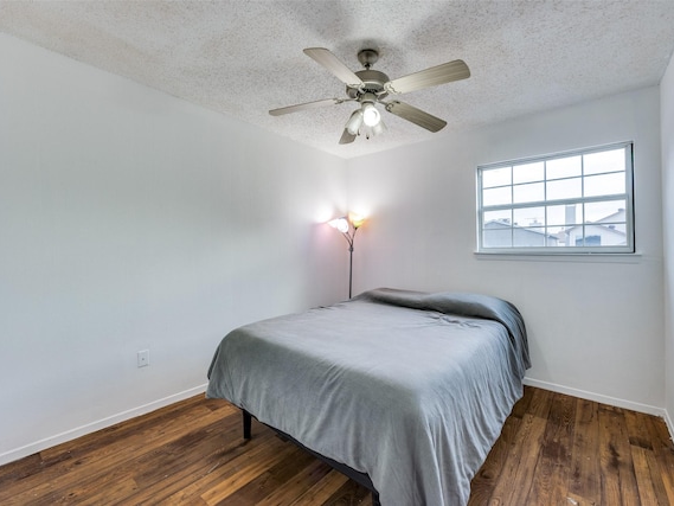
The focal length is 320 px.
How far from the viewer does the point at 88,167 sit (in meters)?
2.25

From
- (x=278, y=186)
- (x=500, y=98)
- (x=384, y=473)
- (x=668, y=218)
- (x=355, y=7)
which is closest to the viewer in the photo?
(x=384, y=473)

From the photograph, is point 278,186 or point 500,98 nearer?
point 500,98

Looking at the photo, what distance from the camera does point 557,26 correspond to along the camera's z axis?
165 centimetres

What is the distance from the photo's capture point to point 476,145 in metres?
3.07

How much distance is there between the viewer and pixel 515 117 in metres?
2.79

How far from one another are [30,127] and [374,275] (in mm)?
3194

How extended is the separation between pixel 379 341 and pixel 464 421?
60 cm

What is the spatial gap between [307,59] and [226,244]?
171cm

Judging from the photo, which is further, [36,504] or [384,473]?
[36,504]

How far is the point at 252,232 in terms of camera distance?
320 cm

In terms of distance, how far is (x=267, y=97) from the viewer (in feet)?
8.49

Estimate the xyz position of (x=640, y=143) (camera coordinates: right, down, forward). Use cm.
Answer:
(226, -81, 225)

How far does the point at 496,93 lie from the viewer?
7.79 ft

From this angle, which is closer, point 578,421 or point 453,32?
point 453,32

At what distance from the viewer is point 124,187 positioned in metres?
2.40

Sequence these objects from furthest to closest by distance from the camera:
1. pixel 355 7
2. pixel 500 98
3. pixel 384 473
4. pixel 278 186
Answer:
pixel 278 186
pixel 500 98
pixel 355 7
pixel 384 473

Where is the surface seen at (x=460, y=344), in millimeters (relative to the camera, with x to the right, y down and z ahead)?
(701, 516, 1759)

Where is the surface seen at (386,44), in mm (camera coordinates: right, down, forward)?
(298, -1223, 1854)

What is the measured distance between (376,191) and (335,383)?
2.84 m

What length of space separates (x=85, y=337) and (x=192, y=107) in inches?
75.7

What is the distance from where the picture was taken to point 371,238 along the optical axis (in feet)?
13.0

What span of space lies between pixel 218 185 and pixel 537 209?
289 cm
